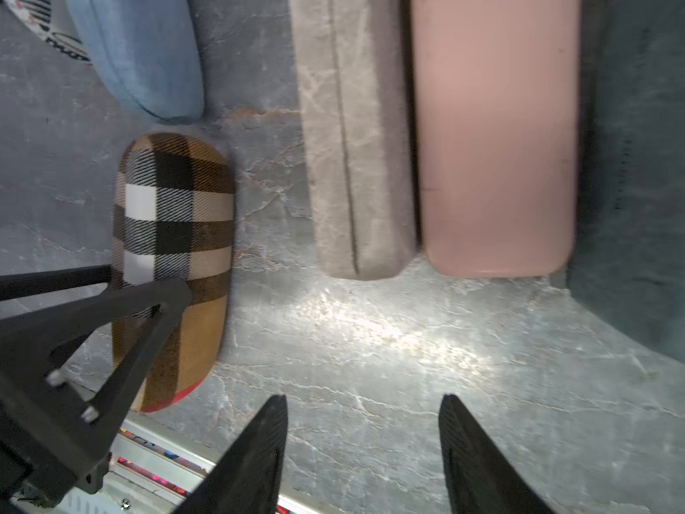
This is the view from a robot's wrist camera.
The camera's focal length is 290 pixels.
**Question:** From the surface at (400, 287), how far is the teal case at (681, 178)?
**Answer:** 12.5 centimeters.

**Question:** how far away is the teal case at (681, 178) from the camera in this shot
**Answer:** 9.0 centimeters.

**Question:** Based on this photo, what's the distance between the blue denim case at (143, 53) and the pink case at (494, 133)?
**Answer:** 16.9 centimeters.

**Question:** From the camera, how far is the grey case at (352, 146)?
**Answer:** 10.8 centimeters.

**Question:** Give me the range from the camera to the blue denim case at (143, 53).
**Answer:** 14.2 centimeters.

**Question:** hey which is further back, the surface at (384, 375) or the pink case at (494, 133)
**Answer:** The surface at (384, 375).

**Question:** Estimate depth: the surface at (637, 20).
**Answer:** 11.0 centimeters.

